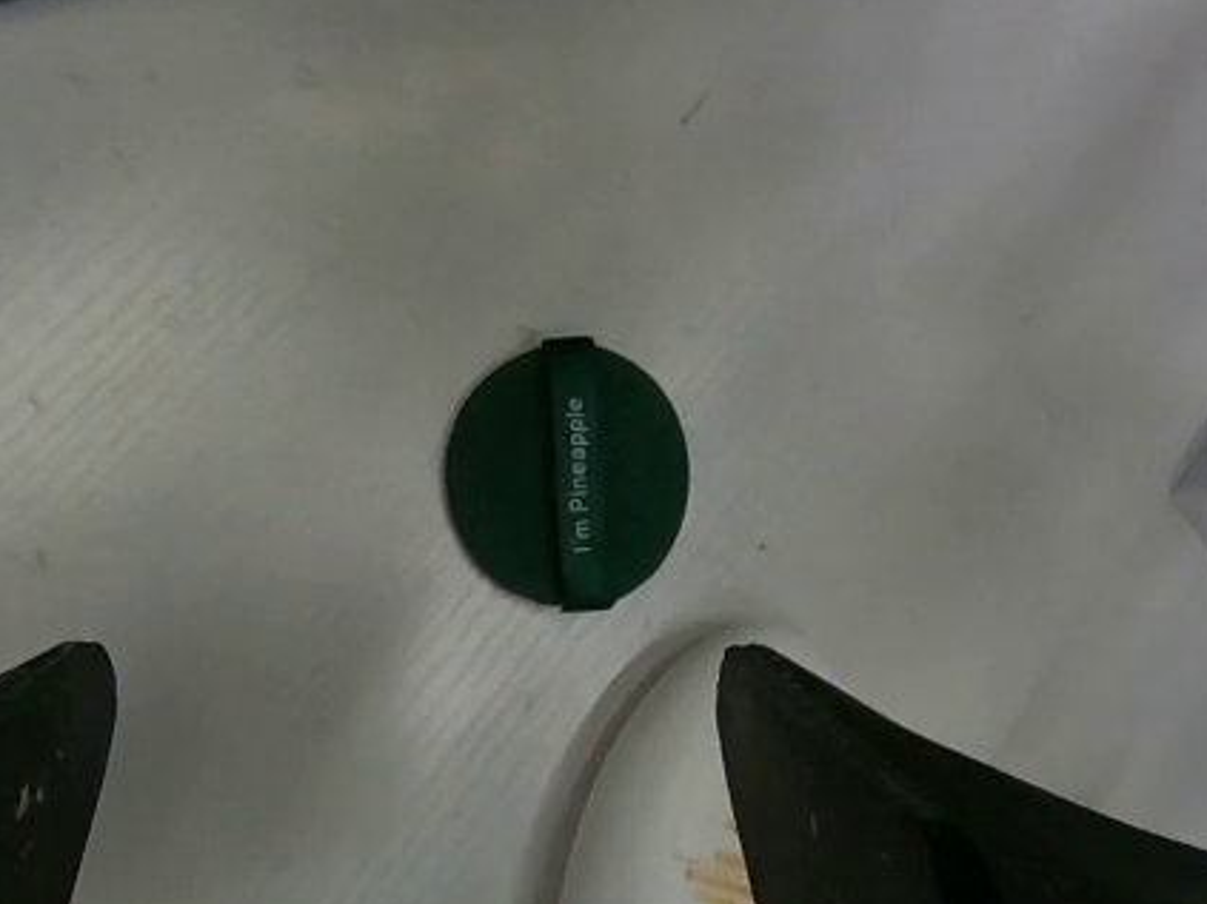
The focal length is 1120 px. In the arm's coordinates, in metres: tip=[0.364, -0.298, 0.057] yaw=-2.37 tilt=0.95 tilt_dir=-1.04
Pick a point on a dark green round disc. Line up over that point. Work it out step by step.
Dark green round disc: pixel (566, 474)
Where the gripper would land: (321, 643)
Offset right in the image ≈ 0.045 m
Offset up in the image ≈ 0.032 m
Image right, in the arm's axes = (cos(yaw), sin(yaw)) = (cos(-2.37), sin(-2.37)) = (-0.717, -0.697)
Image up, in the arm's axes = (-sin(yaw), cos(yaw)) = (0.697, -0.717)
Move = offset right * image right + offset up * image up = 0.045 * (-0.717, -0.697) + 0.032 * (0.697, -0.717) = (-0.010, -0.054) m
New position = tip + move = (0.364, -0.298) + (-0.010, -0.054) = (0.354, -0.352) m
Distance to move = sqrt((-0.010)^2 + (-0.054)^2) = 0.055 m
Lined up before the move (within 0.02 m)? 0.055 >= 0.02, so no
